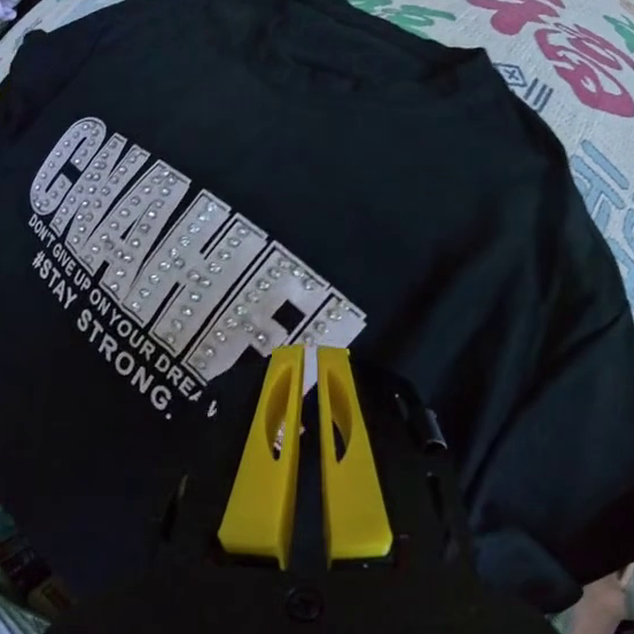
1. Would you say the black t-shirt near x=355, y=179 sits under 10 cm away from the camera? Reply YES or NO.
NO
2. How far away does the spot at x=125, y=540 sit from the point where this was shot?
20.1 cm
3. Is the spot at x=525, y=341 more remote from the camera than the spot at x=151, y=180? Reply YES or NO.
NO
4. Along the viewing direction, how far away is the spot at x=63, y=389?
21.5 cm
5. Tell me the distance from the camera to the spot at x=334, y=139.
20.6 cm
